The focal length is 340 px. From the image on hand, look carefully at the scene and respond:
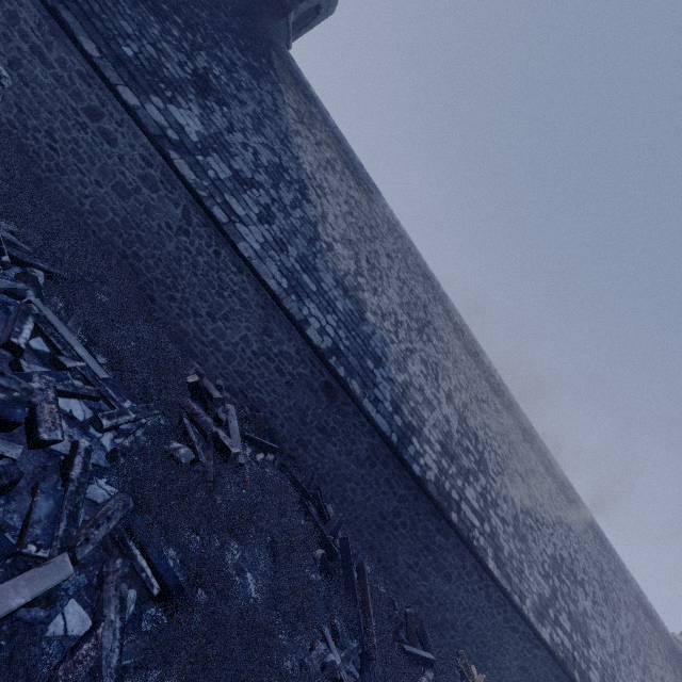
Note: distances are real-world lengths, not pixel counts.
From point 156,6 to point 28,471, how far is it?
12081 millimetres

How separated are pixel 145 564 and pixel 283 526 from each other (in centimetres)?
333

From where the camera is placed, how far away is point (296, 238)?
9.81 m

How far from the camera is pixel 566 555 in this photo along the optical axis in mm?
14891

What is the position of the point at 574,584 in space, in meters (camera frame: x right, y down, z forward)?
(9.82, 10.22, 14.31)

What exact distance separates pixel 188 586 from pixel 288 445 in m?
5.22

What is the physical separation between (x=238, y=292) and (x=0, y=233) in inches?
167

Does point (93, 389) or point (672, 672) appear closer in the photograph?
point (93, 389)

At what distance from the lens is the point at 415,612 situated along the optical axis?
9.59 meters

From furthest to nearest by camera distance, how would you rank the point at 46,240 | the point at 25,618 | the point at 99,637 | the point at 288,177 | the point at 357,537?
the point at 288,177
the point at 357,537
the point at 46,240
the point at 99,637
the point at 25,618

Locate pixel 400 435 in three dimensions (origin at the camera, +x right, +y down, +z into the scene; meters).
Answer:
(1.70, 2.71, 9.79)

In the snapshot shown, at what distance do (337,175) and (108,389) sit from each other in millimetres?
11094

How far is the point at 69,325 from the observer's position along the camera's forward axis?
5055mm

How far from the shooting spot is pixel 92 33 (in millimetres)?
7480

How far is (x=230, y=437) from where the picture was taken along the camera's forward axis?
6824 millimetres

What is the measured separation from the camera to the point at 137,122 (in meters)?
7.56

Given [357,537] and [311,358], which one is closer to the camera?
[311,358]

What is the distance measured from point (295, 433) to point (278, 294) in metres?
3.71

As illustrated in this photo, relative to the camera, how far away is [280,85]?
40.5ft

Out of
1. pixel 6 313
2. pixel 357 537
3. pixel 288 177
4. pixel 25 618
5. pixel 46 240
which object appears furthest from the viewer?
pixel 288 177

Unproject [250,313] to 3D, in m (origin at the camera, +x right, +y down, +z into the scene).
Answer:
(-2.27, -0.69, 8.60)

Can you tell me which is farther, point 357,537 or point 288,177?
point 288,177

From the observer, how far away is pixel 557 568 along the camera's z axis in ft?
45.2
